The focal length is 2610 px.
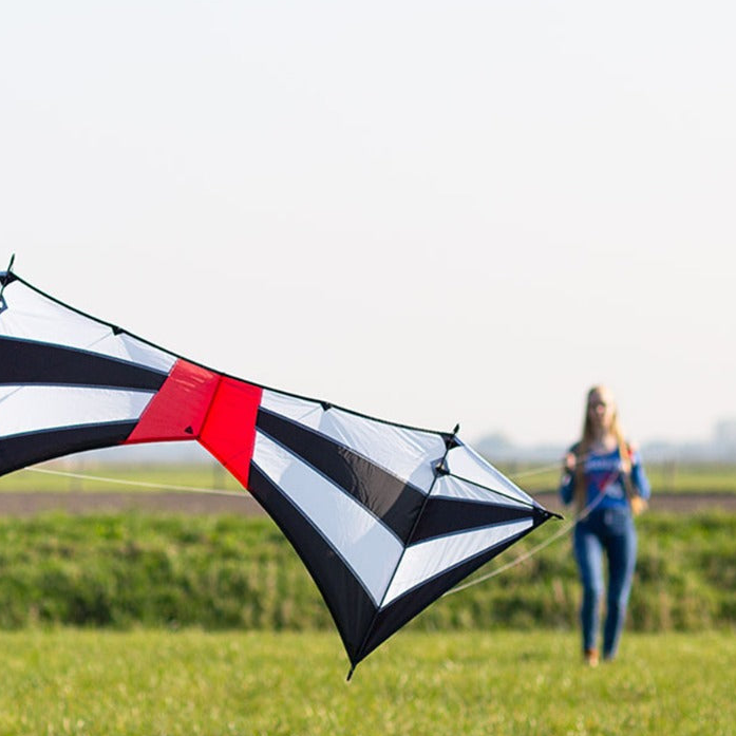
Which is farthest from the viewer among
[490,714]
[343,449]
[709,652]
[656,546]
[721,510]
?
[721,510]

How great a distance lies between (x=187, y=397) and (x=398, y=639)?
18.7 meters

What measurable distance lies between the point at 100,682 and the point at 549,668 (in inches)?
169

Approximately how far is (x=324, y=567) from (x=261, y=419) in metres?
0.66

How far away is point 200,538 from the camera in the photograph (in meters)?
42.0

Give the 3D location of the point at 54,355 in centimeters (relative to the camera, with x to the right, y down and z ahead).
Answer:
(-130, -5, 1079)

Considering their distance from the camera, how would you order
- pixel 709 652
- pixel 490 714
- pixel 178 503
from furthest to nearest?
1. pixel 178 503
2. pixel 709 652
3. pixel 490 714

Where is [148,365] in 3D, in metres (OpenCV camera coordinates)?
(-0.89, -0.01, 10.60)

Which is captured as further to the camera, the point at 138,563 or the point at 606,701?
the point at 138,563

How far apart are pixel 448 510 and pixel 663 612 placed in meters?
25.0

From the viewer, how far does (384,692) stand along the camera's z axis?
68.1 ft

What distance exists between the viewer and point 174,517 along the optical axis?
154 ft

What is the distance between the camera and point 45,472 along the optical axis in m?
11.0

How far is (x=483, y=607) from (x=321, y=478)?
971 inches

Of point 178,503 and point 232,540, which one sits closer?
point 232,540

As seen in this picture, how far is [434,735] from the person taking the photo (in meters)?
17.0

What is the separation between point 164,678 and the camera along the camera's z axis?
21.8m

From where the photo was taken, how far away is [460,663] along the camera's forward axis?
24.2m

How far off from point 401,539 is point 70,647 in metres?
16.3

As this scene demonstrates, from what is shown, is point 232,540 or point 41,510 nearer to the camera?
point 232,540

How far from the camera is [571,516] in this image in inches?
988

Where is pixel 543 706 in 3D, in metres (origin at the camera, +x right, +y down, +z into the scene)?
(1.30, 2.52, 19.39)

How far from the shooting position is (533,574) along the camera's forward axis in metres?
36.7
